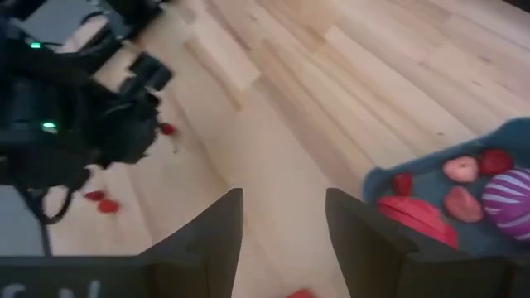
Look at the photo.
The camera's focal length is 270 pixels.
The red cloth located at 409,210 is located 17.3 centimetres from the end effector's fingertips.
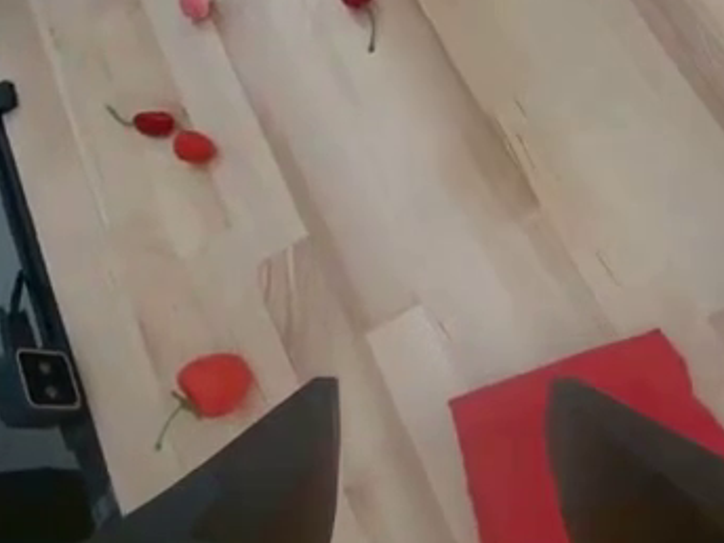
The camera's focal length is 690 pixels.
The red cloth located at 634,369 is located 28.5 centimetres from the end effector's fingertips.
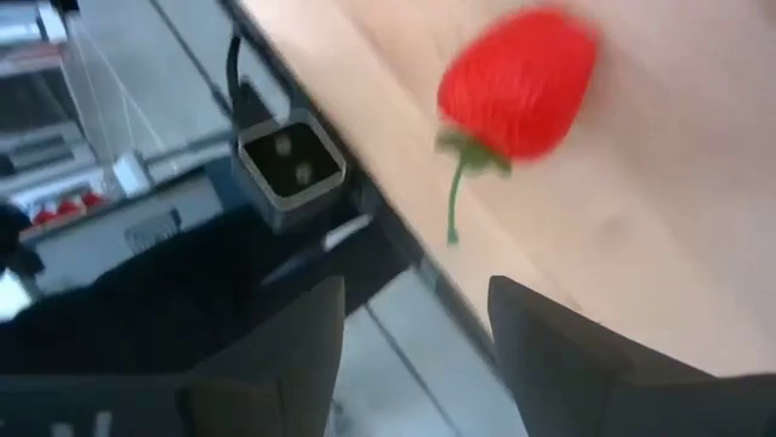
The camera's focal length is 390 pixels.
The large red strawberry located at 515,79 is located 6.2 centimetres from the end effector's fingertips.
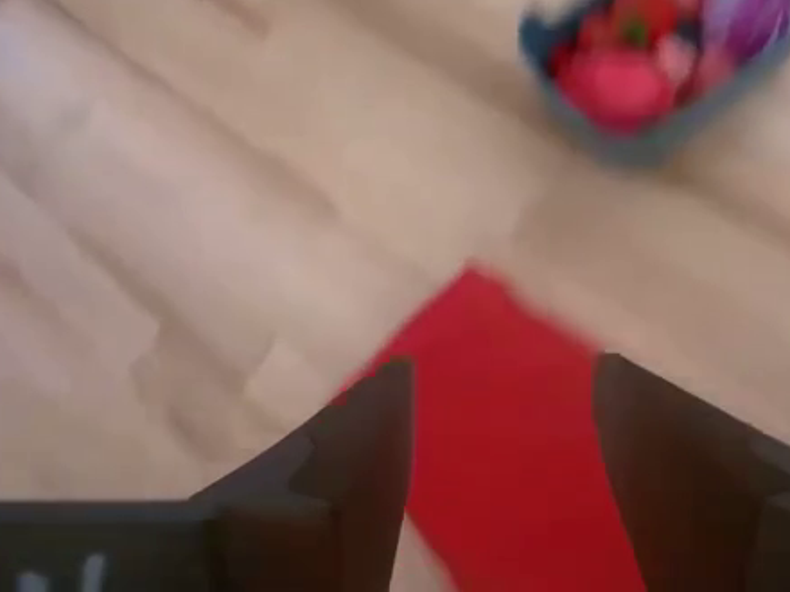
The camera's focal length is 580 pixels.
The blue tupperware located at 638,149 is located 23.9 centimetres from the end effector's fingertips.
